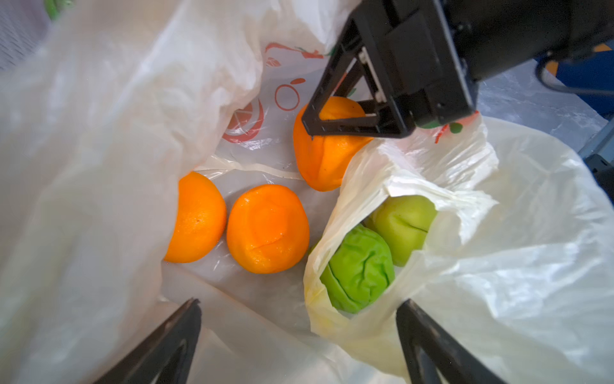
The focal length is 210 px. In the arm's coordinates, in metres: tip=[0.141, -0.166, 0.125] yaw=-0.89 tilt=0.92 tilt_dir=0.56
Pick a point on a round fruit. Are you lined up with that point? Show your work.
Round fruit: pixel (325, 154)
Going straight down, the gripper lands at: (276, 305)
Error right in the image ~ 0.026 m
Error up in the image ~ 0.097 m
Image right, in the arm's axes = (cos(yaw), sin(yaw)) = (cos(-0.89), sin(-0.89)) = (0.629, -0.777)
Image up, in the arm's axes = (-sin(yaw), cos(yaw)) = (0.777, 0.629)
Move = error right * image right + error up * image up = 0.026 * (0.629, -0.777) + 0.097 * (0.777, 0.629) = (0.092, 0.041) m
New position = tip + move = (0.141, -0.166) + (0.092, 0.041) = (0.233, -0.125) m
Length of the move = sqrt(0.092**2 + 0.041**2) = 0.101 m
Lined up (within 0.02 m)? 0.101 >= 0.02, so no
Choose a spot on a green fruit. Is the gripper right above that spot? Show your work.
Green fruit: pixel (357, 276)
Going straight down, the gripper lands at: (276, 305)
Error right in the image ~ 0.054 m
Error up in the image ~ 0.019 m
Image right, in the arm's axes = (cos(yaw), sin(yaw)) = (cos(-0.89), sin(-0.89)) = (0.629, -0.777)
Image up, in the arm's axes = (-sin(yaw), cos(yaw)) = (0.777, 0.629)
Move = error right * image right + error up * image up = 0.054 * (0.629, -0.777) + 0.019 * (0.777, 0.629) = (0.049, -0.030) m
New position = tip + move = (0.141, -0.166) + (0.049, -0.030) = (0.190, -0.196) m
Length of the move = sqrt(0.049**2 + (-0.030)**2) = 0.057 m
Lined up (within 0.02 m)? 0.057 >= 0.02, so no
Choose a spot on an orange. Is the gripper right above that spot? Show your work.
Orange: pixel (267, 234)
Going straight down, the gripper lands at: (276, 305)
Error right in the image ~ -0.013 m
Error up in the image ~ 0.051 m
Image right, in the arm's axes = (cos(yaw), sin(yaw)) = (cos(-0.89), sin(-0.89)) = (0.629, -0.777)
Image up, in the arm's axes = (-sin(yaw), cos(yaw)) = (0.777, 0.629)
Move = error right * image right + error up * image up = -0.013 * (0.629, -0.777) + 0.051 * (0.777, 0.629) = (0.031, 0.042) m
New position = tip + move = (0.141, -0.166) + (0.031, 0.042) = (0.172, -0.124) m
Length of the move = sqrt(0.031**2 + 0.042**2) = 0.052 m
Lined up (within 0.02 m)? 0.052 >= 0.02, so no
